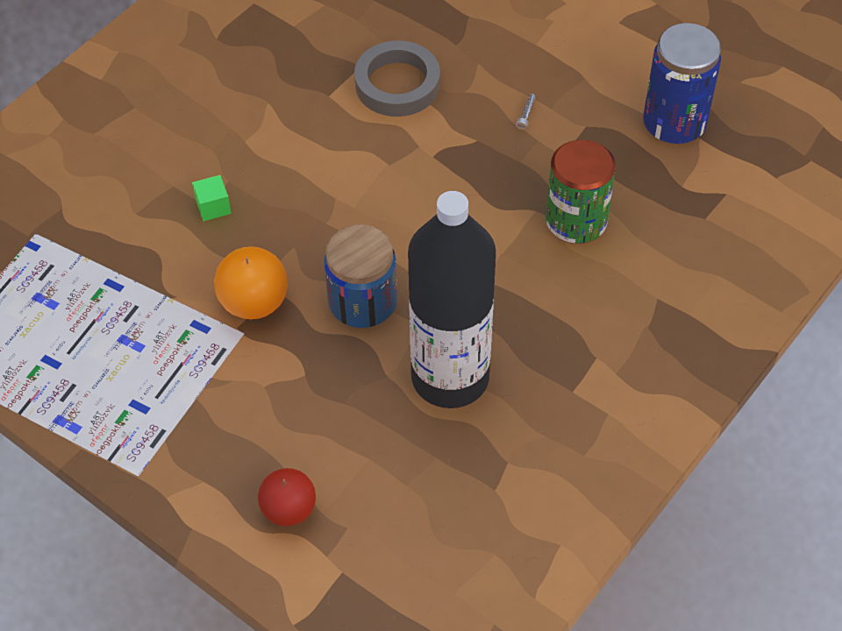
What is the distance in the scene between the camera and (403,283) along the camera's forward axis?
1.791 metres

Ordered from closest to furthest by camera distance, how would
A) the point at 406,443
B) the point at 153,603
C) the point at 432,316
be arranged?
the point at 432,316 < the point at 406,443 < the point at 153,603

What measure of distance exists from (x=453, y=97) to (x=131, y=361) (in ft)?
1.776

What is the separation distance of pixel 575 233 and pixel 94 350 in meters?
0.573

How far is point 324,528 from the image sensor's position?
1.616m

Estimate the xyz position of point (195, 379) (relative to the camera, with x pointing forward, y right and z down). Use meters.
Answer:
(1.720, -0.253, 0.072)

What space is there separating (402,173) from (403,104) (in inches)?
3.73

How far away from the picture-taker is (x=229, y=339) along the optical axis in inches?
68.88

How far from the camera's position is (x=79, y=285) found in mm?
1794

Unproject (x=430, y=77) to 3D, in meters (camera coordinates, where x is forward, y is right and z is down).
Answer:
(1.940, 0.012, -0.301)

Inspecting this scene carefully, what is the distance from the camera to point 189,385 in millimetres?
1716

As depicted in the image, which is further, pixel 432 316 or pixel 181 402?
pixel 181 402

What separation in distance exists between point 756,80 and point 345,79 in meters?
0.527

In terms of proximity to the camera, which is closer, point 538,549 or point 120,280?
point 538,549

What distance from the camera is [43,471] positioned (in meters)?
2.524

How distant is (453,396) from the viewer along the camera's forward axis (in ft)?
5.498

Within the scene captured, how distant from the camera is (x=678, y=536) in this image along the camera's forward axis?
244.9 centimetres

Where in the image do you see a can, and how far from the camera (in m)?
(580, 191), 1.735 m
